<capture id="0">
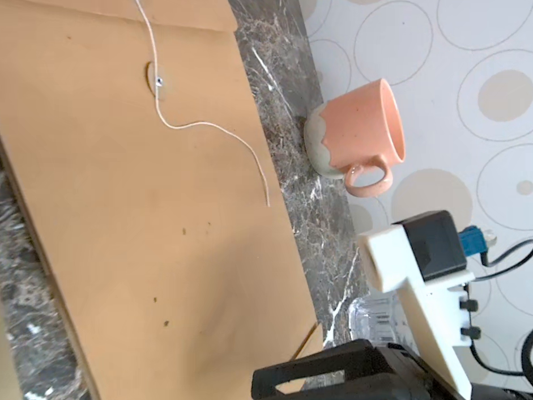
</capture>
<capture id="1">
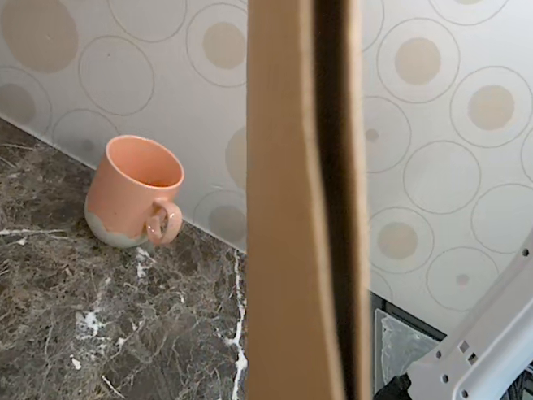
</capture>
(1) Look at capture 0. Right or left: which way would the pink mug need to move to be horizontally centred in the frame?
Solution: left
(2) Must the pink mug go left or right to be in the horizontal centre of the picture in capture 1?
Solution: right
